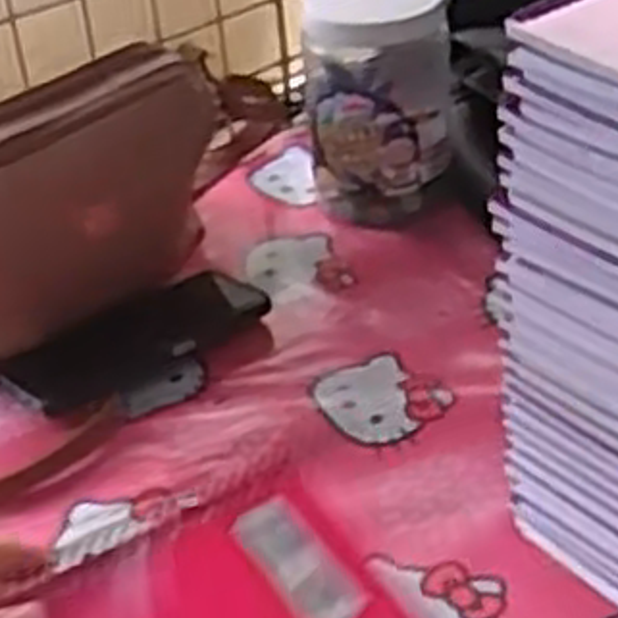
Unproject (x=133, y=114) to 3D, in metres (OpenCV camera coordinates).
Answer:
(-0.109, -0.121, 0.839)

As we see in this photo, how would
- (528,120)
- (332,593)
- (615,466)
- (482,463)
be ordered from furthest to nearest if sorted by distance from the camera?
(482,463), (615,466), (528,120), (332,593)

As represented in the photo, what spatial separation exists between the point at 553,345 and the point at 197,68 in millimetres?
365

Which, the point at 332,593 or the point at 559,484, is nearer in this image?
the point at 332,593

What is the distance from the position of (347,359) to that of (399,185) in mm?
157

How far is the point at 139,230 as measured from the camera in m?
0.832

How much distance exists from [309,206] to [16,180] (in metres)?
0.259

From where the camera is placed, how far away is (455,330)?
838mm

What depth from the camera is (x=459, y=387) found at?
80.3 cm

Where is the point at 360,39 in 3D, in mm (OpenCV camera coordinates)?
(35, -180, 893)

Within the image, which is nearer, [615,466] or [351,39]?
[615,466]

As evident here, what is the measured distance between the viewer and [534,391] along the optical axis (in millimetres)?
646

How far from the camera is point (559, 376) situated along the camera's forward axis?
0.626 metres

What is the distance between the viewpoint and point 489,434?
778mm

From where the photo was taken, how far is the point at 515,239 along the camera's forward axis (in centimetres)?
60.0

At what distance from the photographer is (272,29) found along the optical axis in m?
1.071

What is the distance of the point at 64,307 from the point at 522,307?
1.098ft

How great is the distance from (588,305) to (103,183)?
34.1 cm

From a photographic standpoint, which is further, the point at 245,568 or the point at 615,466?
the point at 615,466

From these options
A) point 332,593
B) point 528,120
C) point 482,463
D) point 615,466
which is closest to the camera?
point 332,593

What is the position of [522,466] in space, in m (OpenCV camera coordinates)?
(0.107, 0.079, 0.681)

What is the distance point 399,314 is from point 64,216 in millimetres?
221

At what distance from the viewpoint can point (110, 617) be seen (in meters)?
0.436
